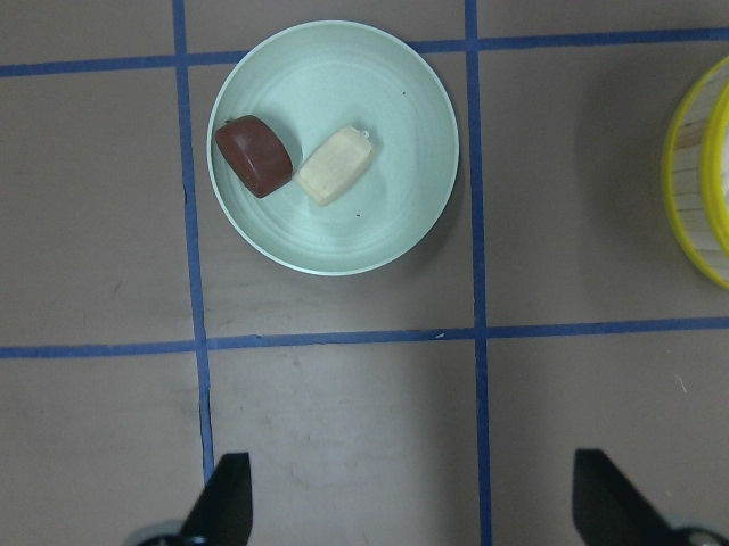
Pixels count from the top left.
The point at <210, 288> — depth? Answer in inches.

Looks like 17.9 in.

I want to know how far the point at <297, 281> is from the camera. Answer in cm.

Somewhere near 45.2 cm.

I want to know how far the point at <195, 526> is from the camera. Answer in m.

Depth: 0.111 m.

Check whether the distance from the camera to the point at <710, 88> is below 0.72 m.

yes

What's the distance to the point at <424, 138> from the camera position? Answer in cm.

Estimated at 43.4 cm.

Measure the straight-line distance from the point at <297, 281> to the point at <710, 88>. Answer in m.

roughly 0.359 m

